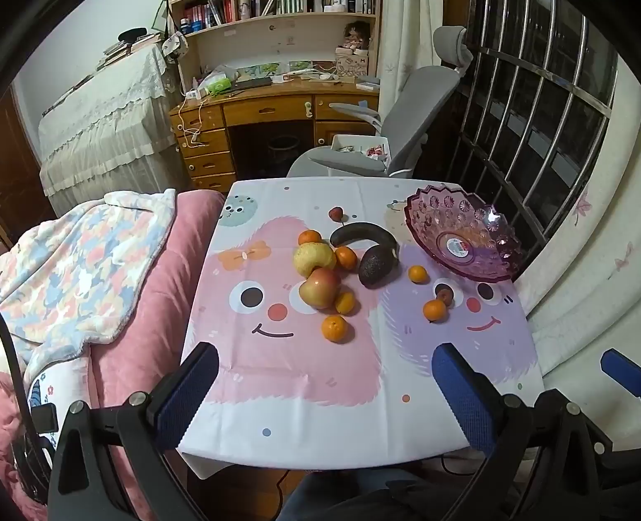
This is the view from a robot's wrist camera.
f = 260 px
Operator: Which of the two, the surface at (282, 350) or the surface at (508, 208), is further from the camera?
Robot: The surface at (508, 208).
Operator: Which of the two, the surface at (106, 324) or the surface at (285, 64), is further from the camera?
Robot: The surface at (285, 64).
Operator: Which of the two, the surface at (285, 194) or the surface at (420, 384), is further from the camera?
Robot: The surface at (285, 194).
